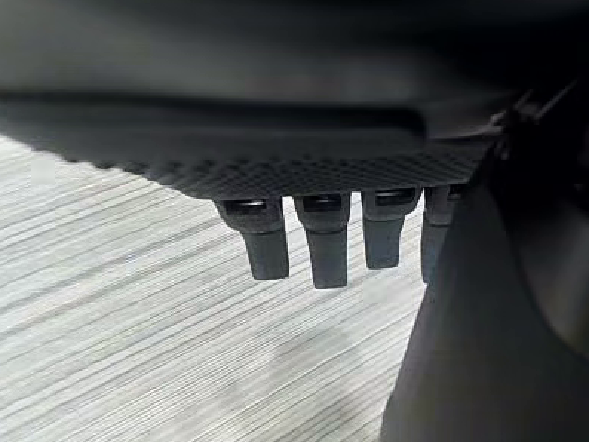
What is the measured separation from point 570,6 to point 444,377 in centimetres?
5.4

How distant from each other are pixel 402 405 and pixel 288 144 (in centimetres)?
5.2

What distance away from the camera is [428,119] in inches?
2.36

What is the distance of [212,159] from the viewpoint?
0.075m

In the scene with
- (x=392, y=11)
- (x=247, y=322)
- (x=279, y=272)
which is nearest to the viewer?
(x=392, y=11)

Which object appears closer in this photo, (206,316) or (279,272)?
(279,272)

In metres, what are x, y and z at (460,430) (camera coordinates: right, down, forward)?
(0.026, 0.033, 0.067)

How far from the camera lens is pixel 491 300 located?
0.193 feet

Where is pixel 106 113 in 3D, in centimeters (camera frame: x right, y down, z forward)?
(-2.4, -1.4, 6.3)

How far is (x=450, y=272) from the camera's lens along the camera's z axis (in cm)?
6.8

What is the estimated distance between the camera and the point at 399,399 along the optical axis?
83mm

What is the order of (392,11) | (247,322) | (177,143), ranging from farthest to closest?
(247,322) → (177,143) → (392,11)

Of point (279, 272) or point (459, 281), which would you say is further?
point (279, 272)

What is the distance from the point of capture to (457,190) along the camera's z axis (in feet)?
0.323

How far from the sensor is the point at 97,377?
564 millimetres

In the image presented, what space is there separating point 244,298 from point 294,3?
0.573 meters

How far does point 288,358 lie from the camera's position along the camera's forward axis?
574 mm

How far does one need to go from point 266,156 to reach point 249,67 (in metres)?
0.021

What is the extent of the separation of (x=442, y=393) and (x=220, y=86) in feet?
0.184

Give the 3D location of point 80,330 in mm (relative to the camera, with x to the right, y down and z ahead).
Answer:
(-251, 131, 582)

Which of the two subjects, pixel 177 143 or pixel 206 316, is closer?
pixel 177 143

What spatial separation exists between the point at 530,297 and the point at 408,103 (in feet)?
0.097

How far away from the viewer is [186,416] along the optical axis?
1.806 ft
